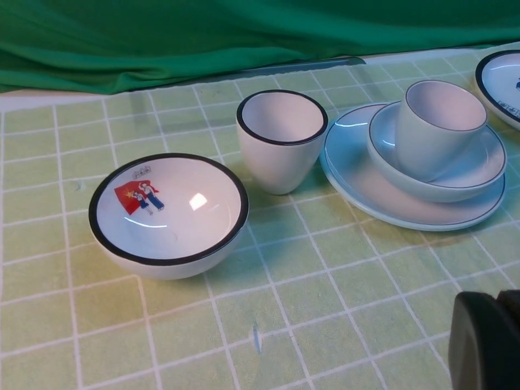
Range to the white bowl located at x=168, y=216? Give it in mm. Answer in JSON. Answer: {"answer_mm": 406}
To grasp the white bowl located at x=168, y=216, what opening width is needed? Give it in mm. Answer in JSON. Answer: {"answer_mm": 110}
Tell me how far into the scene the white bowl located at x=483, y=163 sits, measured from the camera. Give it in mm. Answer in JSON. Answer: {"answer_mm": 452}
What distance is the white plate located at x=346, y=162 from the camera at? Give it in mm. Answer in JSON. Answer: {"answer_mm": 477}
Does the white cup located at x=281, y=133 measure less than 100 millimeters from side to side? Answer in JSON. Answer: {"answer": true}
